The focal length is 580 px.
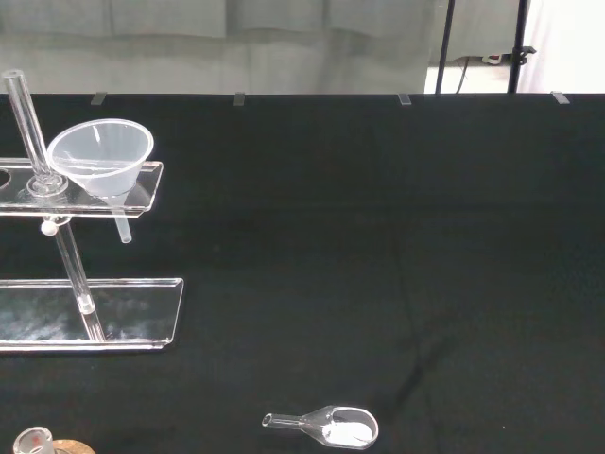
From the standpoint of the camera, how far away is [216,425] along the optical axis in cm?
54.7

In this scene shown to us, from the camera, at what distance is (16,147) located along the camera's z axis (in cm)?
90.7

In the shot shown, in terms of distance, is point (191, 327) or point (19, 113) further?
point (191, 327)

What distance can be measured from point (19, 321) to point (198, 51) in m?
0.887

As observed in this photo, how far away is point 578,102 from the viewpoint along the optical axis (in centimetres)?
106.0

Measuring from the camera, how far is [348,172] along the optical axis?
0.874 m

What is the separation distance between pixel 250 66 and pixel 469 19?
0.672m

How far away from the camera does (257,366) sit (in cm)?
59.9

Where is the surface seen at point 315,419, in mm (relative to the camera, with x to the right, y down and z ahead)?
(10, 183, 552)

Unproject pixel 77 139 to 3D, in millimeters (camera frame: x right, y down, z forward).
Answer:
(-207, -80, 528)

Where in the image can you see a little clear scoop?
(331, 426)

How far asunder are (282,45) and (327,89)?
0.539 feet

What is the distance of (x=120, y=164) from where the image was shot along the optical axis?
540mm

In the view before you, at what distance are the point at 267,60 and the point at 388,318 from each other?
35.52 inches

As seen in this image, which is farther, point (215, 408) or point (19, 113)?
point (215, 408)

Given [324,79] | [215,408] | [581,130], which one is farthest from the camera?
[324,79]

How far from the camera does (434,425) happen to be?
0.553 meters

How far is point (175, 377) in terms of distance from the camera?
587mm
